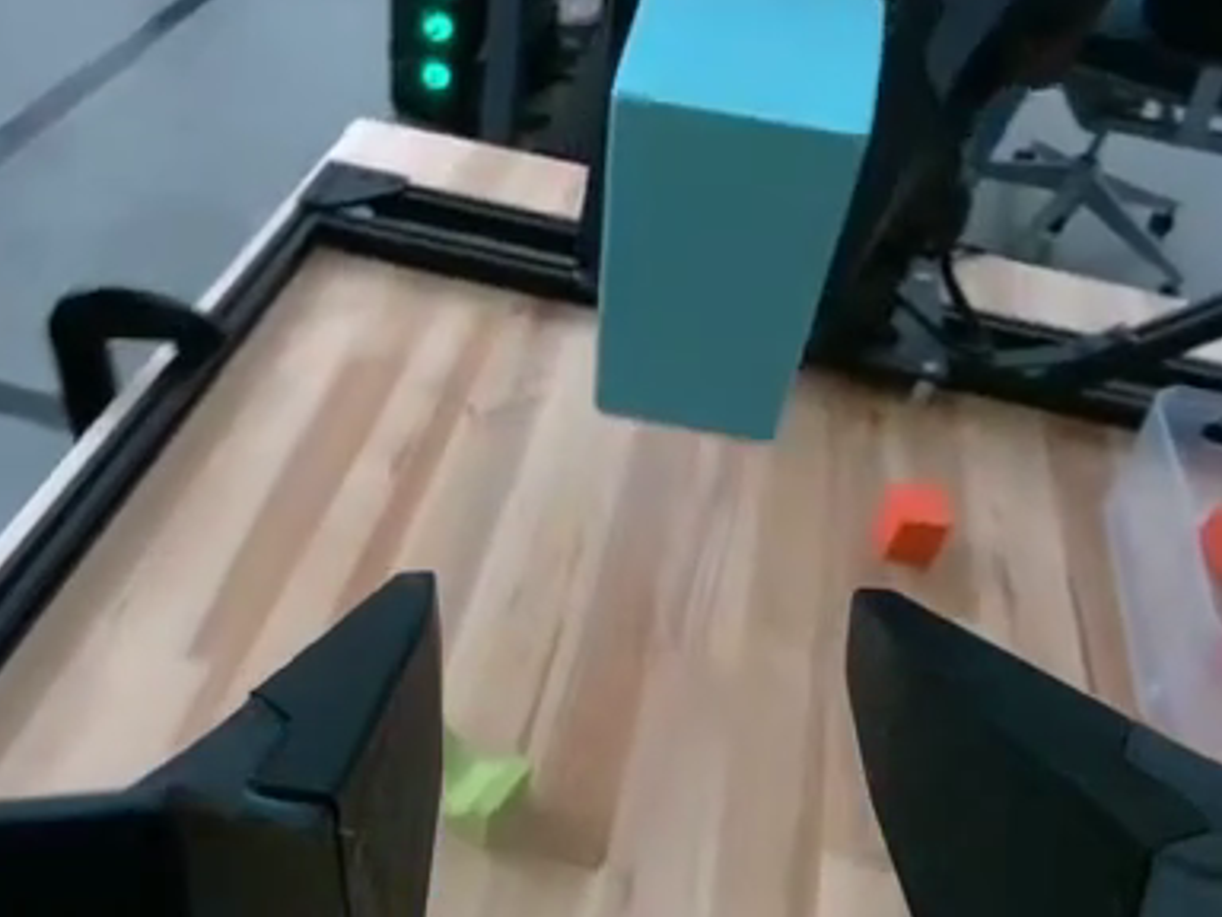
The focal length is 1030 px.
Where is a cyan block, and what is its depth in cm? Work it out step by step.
Pixel: (749, 65)
Opposite edges: (606, 179), (841, 220)
Size in the image = sqrt((841 - 606)^2 + (220 - 179)^2) = 239 px
Real size: about 2.9 cm
Depth = focal length * real size / size in the image = 1030 * 2.9 / 239 = 12.5 cm
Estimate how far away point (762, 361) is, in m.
0.149
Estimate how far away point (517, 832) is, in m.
0.428
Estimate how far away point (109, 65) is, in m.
2.666
